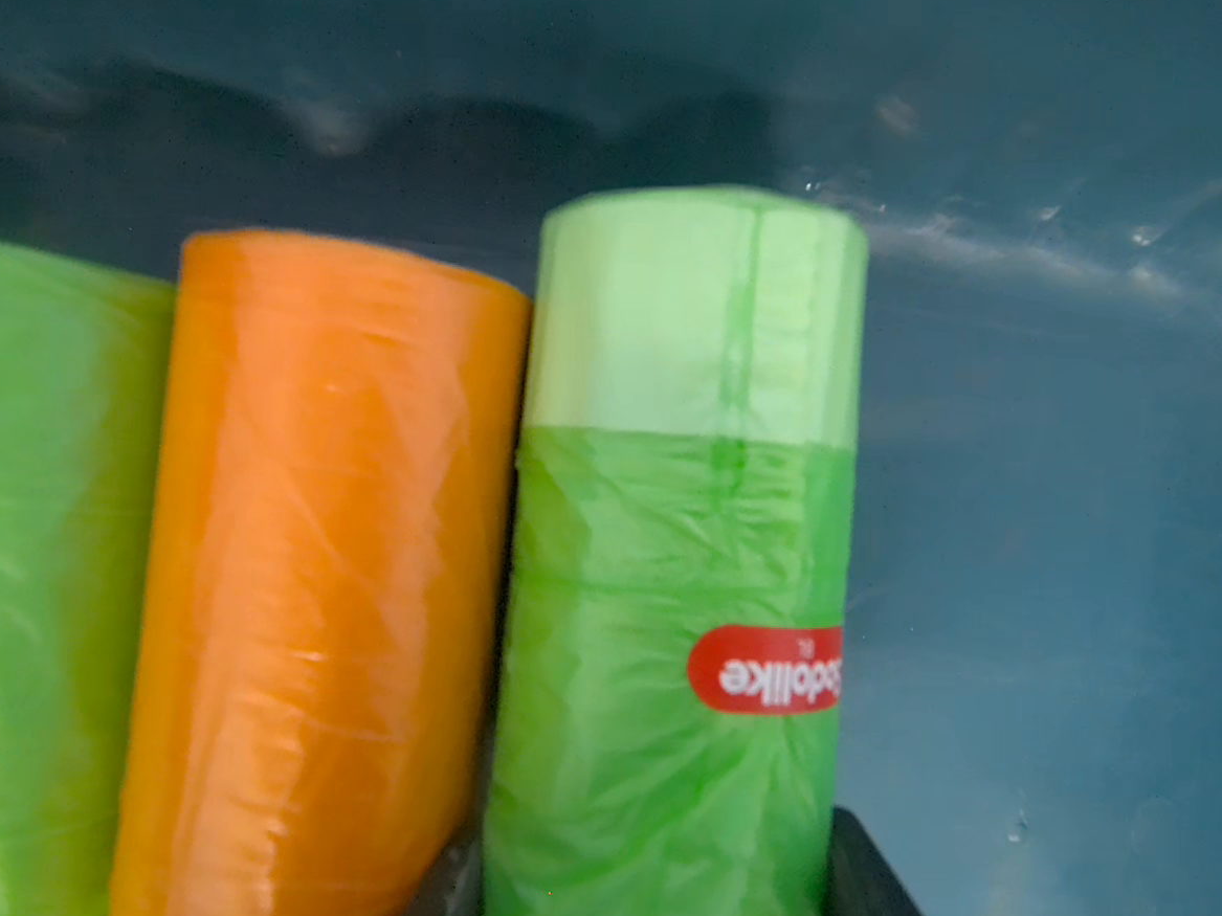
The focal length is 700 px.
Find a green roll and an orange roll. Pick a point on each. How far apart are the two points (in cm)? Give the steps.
Green roll: pixel (670, 685), depth ≈ 7.4 cm
Orange roll: pixel (342, 397), depth ≈ 7.9 cm
Gap in the image plane ≈ 4.6 cm
Depth gap = 7.9 - 7.4 = 0.5 cm
Total distance = sqrt(gap in the image plane^2 + depth gap^2) = sqrt(4.6^2 + 0.5^2) = 4.6 cm
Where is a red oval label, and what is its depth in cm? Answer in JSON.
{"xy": [754, 667], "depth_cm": 7.5}
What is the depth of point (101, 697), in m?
0.085
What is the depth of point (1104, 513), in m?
0.137
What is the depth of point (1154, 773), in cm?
14.1
